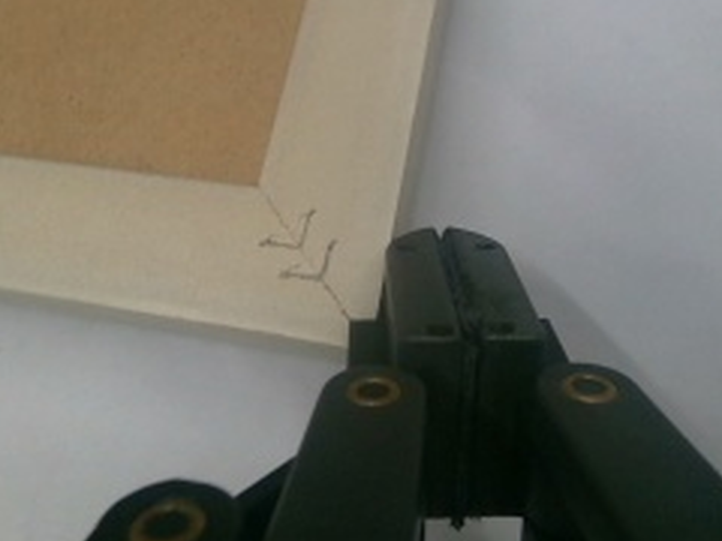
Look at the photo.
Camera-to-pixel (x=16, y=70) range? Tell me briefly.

161 millimeters, roughly.

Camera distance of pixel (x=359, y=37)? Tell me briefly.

Approximately 135 millimeters.

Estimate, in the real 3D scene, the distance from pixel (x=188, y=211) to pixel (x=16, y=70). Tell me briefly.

Straight line: 76 millimeters.

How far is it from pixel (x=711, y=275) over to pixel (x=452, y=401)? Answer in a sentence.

I'd say 90 millimeters.

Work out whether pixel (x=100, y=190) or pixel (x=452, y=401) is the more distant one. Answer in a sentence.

I'd go with pixel (x=100, y=190).

